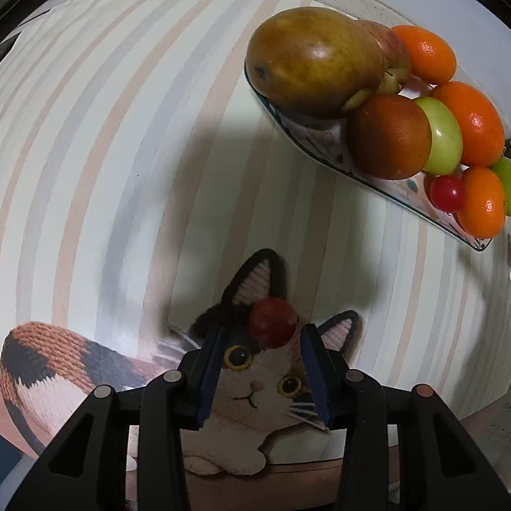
A gripper closing on the small dark-red cherry tomato near <272, 322> needs an opening of about 2.7 centimetres.
The small dark-red cherry tomato near <272, 322> lies at a distance from the big brown-green mango near <312, 63> of about 12.4 centimetres.
Out of the big brown-green mango near <312, 63> and the small dark-red cherry tomato near <272, 322>, the one further from the camera is the small dark-red cherry tomato.
In this image, the depth of the plate near <323, 153> is roughly 11.6 centimetres.
